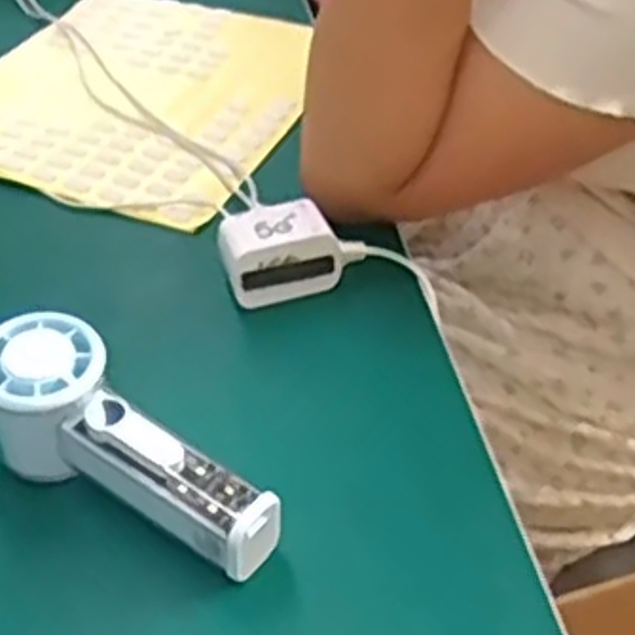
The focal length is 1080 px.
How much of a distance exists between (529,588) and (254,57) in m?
0.460

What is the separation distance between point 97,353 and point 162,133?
27.2 centimetres

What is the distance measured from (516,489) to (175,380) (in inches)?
12.77

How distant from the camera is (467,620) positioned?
43.2 centimetres

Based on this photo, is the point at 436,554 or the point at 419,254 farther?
the point at 419,254

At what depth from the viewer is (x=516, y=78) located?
0.532 meters

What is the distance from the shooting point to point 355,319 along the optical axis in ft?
1.827

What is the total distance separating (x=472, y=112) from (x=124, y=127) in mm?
265

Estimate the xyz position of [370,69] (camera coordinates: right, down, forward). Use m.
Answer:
(0.026, -0.124, 0.543)

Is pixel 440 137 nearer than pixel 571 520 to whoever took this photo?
Yes

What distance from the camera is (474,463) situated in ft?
1.600

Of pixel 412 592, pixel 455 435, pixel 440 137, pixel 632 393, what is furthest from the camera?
pixel 632 393

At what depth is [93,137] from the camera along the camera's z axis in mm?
700

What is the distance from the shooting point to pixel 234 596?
0.452 metres

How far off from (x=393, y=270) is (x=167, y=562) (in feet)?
0.675

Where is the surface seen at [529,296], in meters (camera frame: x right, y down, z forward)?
(0.143, -0.014, 0.732)

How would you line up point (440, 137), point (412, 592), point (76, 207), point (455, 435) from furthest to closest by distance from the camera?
point (76, 207)
point (440, 137)
point (455, 435)
point (412, 592)

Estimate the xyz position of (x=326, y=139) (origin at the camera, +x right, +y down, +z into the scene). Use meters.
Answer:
(0.005, -0.095, 0.578)

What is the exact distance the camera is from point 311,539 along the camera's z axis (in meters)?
0.461

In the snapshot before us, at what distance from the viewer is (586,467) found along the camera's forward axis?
74.8cm

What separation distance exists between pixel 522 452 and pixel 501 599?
0.318 m

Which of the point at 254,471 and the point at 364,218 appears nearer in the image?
the point at 254,471

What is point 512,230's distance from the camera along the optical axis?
0.715 meters
